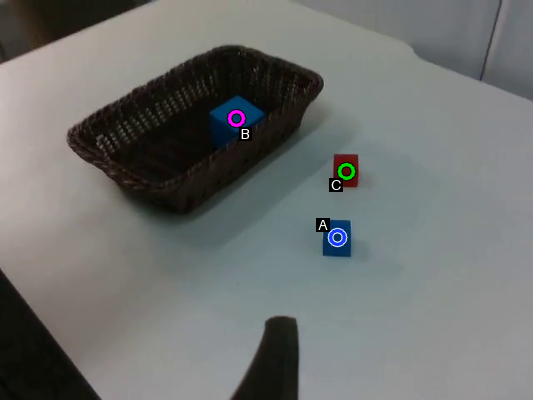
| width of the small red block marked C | 29 millimeters |
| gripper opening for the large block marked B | 63 millimeters |
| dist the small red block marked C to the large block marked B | 145 millimeters |
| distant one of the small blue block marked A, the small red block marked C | the small red block |
